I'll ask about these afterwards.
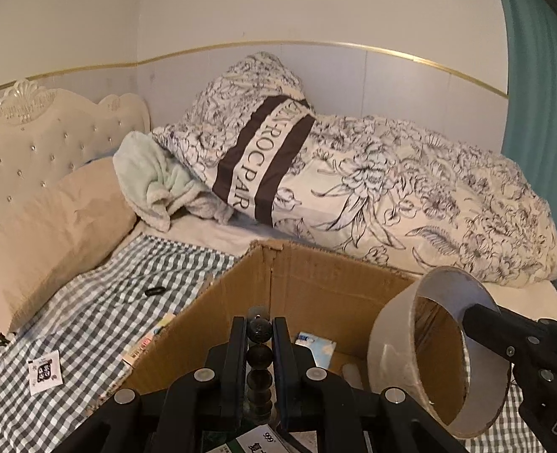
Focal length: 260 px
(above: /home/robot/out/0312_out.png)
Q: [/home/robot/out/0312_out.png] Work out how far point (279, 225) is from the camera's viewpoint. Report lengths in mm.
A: roughly 516 millimeters
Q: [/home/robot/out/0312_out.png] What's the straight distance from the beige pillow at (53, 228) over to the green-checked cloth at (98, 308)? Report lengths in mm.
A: roughly 214 millimeters
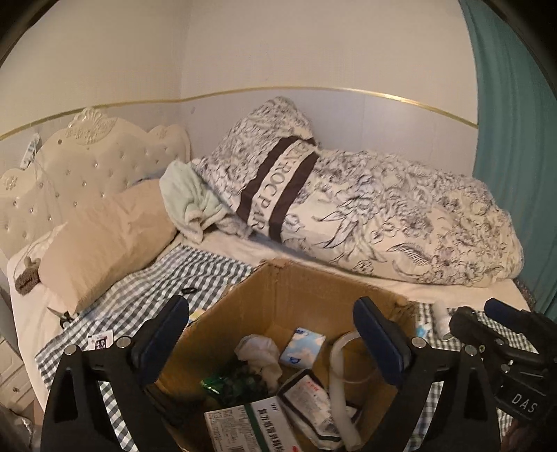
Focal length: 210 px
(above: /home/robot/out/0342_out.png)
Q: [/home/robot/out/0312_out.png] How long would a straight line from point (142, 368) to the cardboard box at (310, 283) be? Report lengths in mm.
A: roughly 201 millimeters
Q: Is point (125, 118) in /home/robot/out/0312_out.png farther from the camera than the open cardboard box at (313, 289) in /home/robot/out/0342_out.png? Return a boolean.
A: true
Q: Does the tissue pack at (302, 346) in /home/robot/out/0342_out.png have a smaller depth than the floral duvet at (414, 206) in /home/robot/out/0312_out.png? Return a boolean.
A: true
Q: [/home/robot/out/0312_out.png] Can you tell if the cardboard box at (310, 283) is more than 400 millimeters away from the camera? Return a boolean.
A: false
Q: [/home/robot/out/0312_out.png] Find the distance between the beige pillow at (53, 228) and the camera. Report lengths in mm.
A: roughly 377 millimeters
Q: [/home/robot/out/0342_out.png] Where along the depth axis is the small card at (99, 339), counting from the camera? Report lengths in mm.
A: roughly 280 millimeters
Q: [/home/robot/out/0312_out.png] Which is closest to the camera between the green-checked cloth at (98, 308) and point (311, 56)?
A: the green-checked cloth at (98, 308)
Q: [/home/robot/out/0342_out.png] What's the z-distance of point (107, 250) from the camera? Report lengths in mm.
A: roughly 409 millimeters
